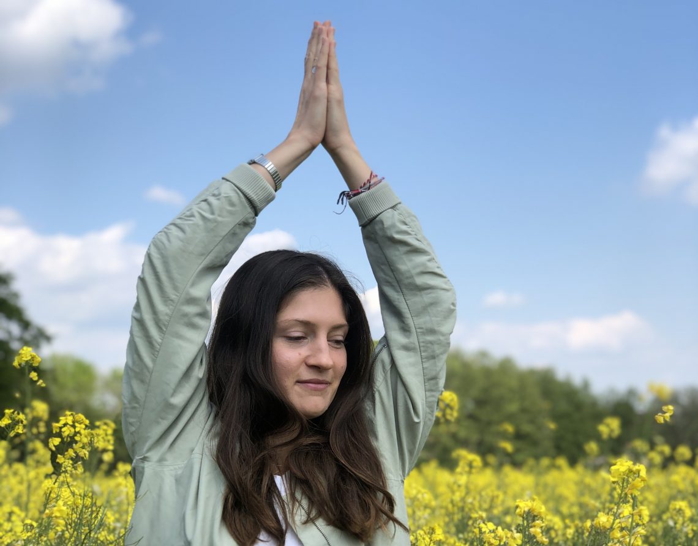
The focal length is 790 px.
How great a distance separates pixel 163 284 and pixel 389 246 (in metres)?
0.84

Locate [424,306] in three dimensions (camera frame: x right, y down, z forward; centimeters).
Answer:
(27, 12, 287)

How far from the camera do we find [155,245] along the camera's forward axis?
2613mm

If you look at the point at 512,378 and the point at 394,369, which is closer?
the point at 394,369

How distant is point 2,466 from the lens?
6406mm

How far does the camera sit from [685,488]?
656cm

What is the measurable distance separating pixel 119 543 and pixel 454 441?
29.1m

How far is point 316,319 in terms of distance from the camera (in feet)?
8.74

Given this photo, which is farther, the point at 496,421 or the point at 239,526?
the point at 496,421

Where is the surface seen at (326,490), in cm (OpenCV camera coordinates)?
(-7, 71, 258)

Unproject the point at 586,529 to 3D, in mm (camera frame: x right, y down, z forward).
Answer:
(1069, 1157, 3561)

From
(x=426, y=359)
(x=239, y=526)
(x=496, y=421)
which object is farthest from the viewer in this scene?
(x=496, y=421)

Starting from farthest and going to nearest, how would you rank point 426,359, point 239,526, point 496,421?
point 496,421 → point 426,359 → point 239,526

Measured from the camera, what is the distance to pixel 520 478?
9133 mm

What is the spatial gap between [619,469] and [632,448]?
23.3 feet

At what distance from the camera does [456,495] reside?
4895 mm

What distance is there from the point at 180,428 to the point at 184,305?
0.41 metres

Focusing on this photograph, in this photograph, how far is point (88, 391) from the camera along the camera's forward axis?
154 feet

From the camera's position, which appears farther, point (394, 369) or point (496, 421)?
point (496, 421)

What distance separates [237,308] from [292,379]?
0.34m

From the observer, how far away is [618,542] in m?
2.80

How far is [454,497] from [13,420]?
9.26 ft

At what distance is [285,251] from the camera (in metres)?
2.89
